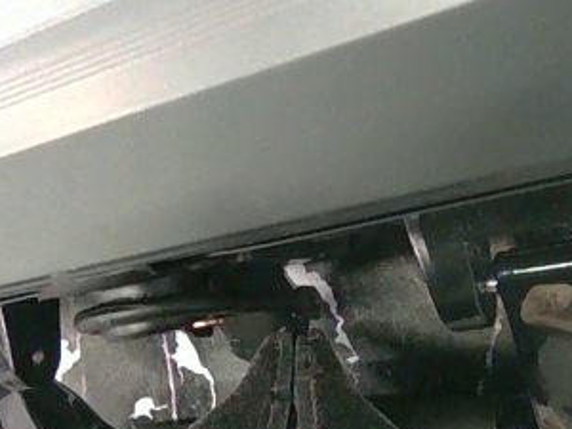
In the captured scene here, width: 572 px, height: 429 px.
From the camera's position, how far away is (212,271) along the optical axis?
0.389ft

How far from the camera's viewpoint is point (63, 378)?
200 millimetres

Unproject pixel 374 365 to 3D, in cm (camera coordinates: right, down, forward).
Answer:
(1.9, 3.3, 16.0)

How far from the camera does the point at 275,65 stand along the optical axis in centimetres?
5.8

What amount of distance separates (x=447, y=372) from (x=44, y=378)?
0.084 metres

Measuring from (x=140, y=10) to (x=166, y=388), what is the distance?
0.136 meters

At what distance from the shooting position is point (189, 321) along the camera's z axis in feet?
0.374

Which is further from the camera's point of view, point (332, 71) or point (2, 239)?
point (2, 239)

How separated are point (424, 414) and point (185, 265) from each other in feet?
0.180

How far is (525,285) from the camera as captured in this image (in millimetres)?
106

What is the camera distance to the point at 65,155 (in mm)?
68

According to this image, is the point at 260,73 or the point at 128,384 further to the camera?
the point at 128,384

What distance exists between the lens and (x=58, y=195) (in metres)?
0.071

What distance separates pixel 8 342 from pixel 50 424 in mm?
26

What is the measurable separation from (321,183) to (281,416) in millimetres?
45

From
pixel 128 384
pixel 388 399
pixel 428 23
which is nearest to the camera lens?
pixel 428 23

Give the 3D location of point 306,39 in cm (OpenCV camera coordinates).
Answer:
(0.2, -1.3, 5.7)

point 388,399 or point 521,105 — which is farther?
point 388,399

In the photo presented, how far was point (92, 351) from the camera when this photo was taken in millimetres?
195

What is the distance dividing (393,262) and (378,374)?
0.081 feet

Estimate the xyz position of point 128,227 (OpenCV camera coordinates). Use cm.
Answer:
(-1.5, 0.1, 7.2)

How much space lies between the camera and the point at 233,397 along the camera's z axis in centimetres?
10.6

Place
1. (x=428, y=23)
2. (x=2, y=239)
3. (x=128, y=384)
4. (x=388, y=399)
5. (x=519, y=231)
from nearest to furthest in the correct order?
1. (x=428, y=23)
2. (x=2, y=239)
3. (x=519, y=231)
4. (x=388, y=399)
5. (x=128, y=384)
